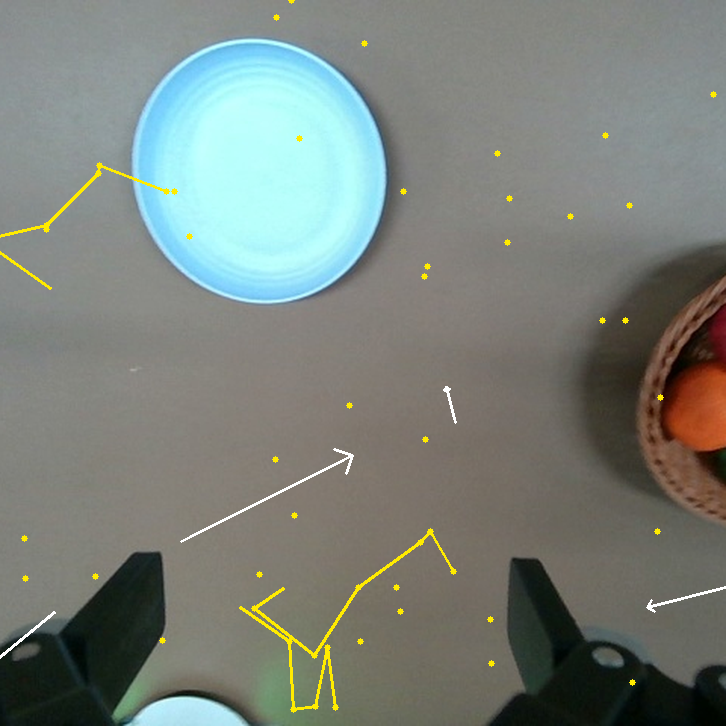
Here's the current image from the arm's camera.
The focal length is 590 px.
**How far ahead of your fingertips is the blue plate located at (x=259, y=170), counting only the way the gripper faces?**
about 32.9 cm

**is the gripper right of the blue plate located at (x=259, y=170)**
yes

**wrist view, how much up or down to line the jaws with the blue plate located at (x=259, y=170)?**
up: 19.6 cm

